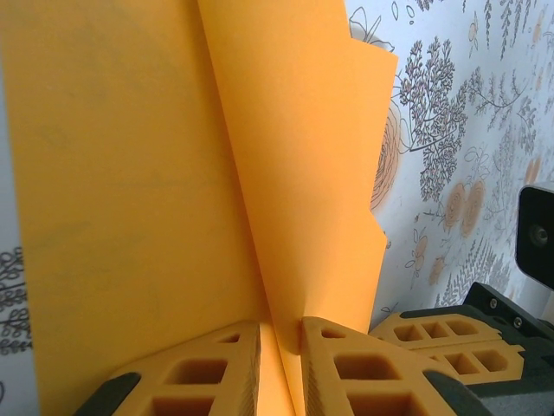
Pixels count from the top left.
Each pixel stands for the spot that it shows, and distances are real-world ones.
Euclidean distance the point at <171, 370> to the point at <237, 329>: 2.0 cm.
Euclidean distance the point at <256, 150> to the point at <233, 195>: 1.2 cm.
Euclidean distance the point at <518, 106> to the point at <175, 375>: 29.2 cm.
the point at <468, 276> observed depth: 26.6 cm.
